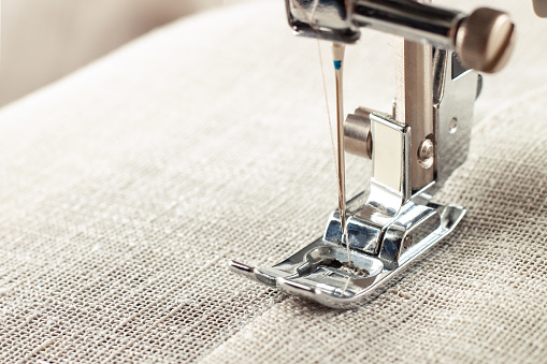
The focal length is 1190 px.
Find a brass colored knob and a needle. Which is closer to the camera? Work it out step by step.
Brass colored knob: pixel (485, 40), depth ≈ 14.5 cm
Needle: pixel (341, 140), depth ≈ 17.0 cm
Comparison: 14.5 < 17.0
Answer: brass colored knob
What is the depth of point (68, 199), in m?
0.211
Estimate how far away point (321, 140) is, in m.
0.224
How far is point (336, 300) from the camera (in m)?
0.165
